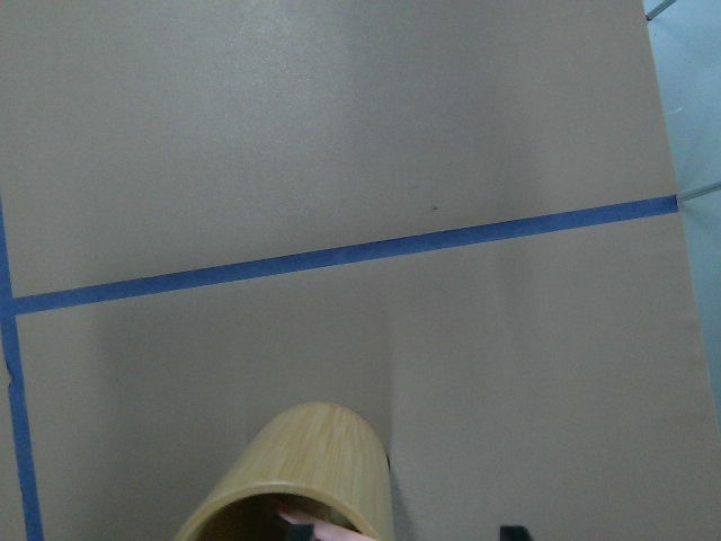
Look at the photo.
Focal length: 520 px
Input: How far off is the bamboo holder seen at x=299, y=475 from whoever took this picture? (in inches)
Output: 7.2 inches
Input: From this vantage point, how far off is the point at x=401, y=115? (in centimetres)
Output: 30.6 centimetres
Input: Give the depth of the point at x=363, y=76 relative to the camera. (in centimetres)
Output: 30.7 centimetres
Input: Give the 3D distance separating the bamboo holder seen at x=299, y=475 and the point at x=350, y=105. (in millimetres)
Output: 210 millimetres
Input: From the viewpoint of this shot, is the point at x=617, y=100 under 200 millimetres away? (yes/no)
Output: no
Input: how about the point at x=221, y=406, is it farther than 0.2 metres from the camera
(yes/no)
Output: yes
